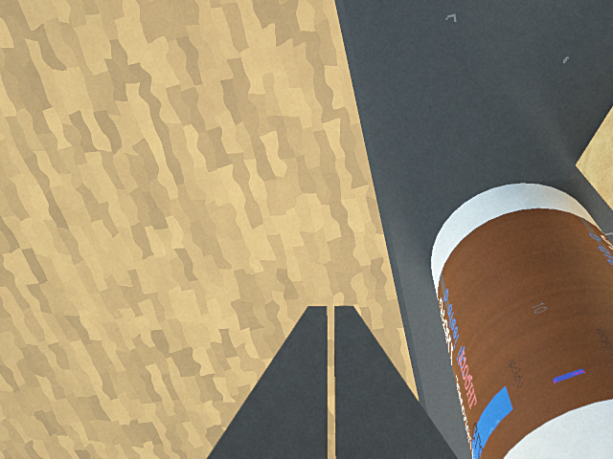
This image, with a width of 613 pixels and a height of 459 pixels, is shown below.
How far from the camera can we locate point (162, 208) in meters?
1.041

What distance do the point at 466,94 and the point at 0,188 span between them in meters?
1.034

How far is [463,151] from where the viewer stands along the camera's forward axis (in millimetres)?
161

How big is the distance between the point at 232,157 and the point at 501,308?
890mm

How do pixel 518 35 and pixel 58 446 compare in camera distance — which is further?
pixel 58 446

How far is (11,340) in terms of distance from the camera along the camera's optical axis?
118.8cm

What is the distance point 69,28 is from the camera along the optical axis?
0.915 meters

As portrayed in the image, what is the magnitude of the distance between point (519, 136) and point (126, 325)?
1085 millimetres

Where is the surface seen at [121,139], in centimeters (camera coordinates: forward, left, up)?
(98.9, 28.3, 13.9)

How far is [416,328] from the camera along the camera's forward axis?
0.614 feet

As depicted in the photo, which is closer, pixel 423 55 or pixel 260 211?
pixel 423 55

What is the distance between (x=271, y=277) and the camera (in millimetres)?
1091

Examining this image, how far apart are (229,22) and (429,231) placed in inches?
31.25

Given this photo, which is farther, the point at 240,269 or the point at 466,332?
the point at 240,269

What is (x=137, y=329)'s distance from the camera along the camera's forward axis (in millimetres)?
1159

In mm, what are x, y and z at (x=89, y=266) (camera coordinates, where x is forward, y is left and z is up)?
(1102, 369, -63)

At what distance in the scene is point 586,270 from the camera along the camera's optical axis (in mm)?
125

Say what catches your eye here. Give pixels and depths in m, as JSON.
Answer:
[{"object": "bottle", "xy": [565, 340], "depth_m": 0.108}]
